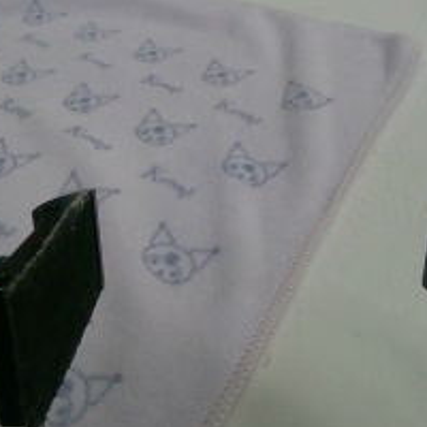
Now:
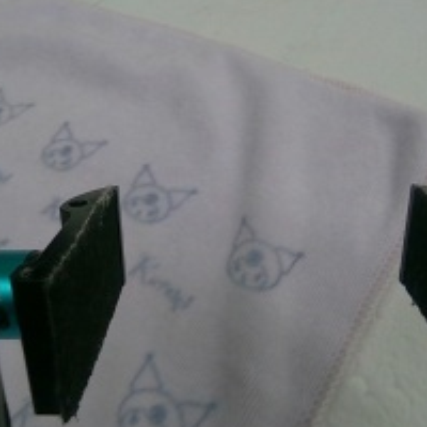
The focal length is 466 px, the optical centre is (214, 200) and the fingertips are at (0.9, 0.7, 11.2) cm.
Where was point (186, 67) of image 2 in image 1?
[234, 12]
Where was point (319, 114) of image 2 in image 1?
[331, 37]
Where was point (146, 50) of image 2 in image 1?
[202, 2]
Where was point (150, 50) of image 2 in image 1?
[205, 2]
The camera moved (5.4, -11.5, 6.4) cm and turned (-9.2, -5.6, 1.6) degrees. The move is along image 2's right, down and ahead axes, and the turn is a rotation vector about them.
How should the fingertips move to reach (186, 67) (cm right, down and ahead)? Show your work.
Match in image 1: (234, 12)
Lens distortion: small
Corrected for the turn = (234, 12) rotated by (9.2, 5.6, -1.6) degrees = (277, -85)
Disparity in y = -85 - 67 = -152 px
Pixels from centre = -85 - 200 = -285 px
Depth = (focal length * move down - pixels from centre * move ahead) / disparity = (466 * (-11.5) - (-285) * 6.4) / (-152) = (-5359 - (-1824)) / (-152) = -3535 / (-152) = 23.3 cm
Right of the camera = (x - centre x) * depth / focal length = (186 - 214) * 23.3 / 466 = -1.4 cm
Down from the camera = (y - centre y) * depth / focal length = (67 - 200) * 23.3 / 466 = -6.7 cm
Offset = (right, down, depth) - fingertips = (-1.4, -6.7, 23.3) - (0.9, 0.7, 11.2) = (-2.3, -7.4, 12.1) cm
Is that point where the fingertips would close? no
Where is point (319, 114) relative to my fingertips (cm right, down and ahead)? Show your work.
Match in image 1: (331, 37)
Lens distortion: small
Corrected for the turn = (331, 37) rotated by (9.2, 5.6, -1.6) degrees = (386, -64)
Disparity in y = -64 - 114 = -178 px
Pixels from centre = -64 - 200 = -264 px
Depth = (focal length * move down - pixels from centre * move ahead) / disparity = (466 * (-11.5) - (-264) * 6.4) / (-178) = (-5359 - (-1689.6)) / (-178) = -3669.4 / (-178) = 20.6 cm
Right of the camera = (x - centre x) * depth / focal length = (319 - 214) * 20.6 / 466 = 4.6 cm
Down from the camera = (y - centre y) * depth / focal length = (114 - 200) * 20.6 / 466 = -3.8 cm
Offset = (right, down, depth) - fingertips = (4.6, -3.8, 20.6) - (0.9, 0.7, 11.2) = (3.7, -4.5, 9.4) cm
Is that point where the fingertips would close? no
